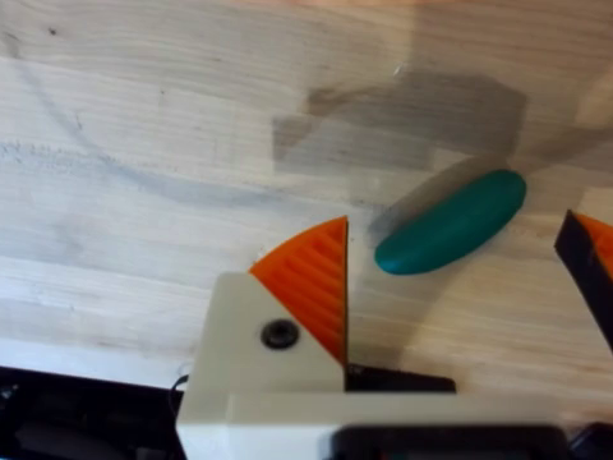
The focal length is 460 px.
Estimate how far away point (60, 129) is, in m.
0.25
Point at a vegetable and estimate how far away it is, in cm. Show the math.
Location: (454, 222)
Edge pixels: (387, 271), (524, 181)
Apparent span = sqrt((524 - 387)**2 + (271 - 181)**2) = 164 px
Actual span ~ 8.6 cm
Depth = focal length * actual span / apparent span = 460 * 8.6 / 164 = 24.1 cm
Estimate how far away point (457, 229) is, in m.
0.24
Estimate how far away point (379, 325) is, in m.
0.32
